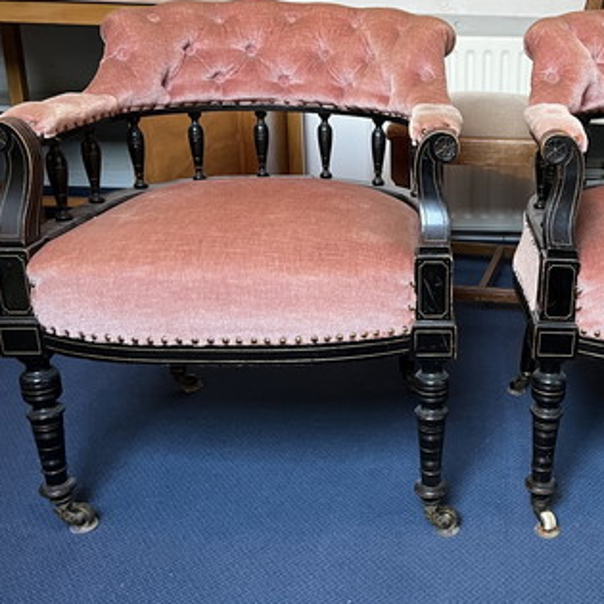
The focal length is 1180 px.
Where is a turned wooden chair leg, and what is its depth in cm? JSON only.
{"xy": [52, 443], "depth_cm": 156.3}
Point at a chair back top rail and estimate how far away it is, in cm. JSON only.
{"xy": [263, 64], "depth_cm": 182.7}
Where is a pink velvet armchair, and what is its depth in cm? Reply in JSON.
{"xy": [234, 227], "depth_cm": 151.3}
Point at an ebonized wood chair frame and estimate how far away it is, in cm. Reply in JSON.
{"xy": [43, 346], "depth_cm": 149.9}
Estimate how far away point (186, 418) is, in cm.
190.2
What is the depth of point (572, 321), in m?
1.516
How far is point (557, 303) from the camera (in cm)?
150.8
